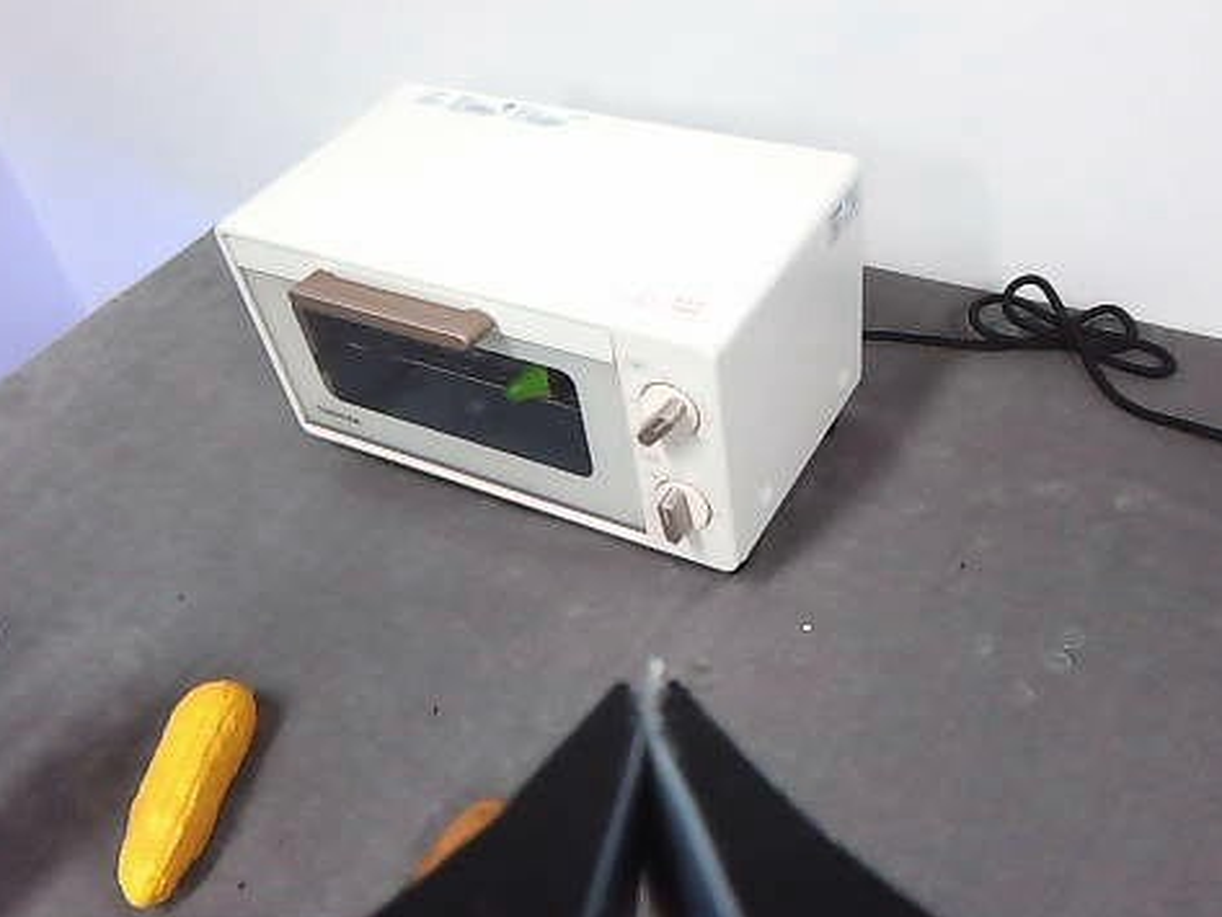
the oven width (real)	26.5 cm
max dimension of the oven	42.4 cm
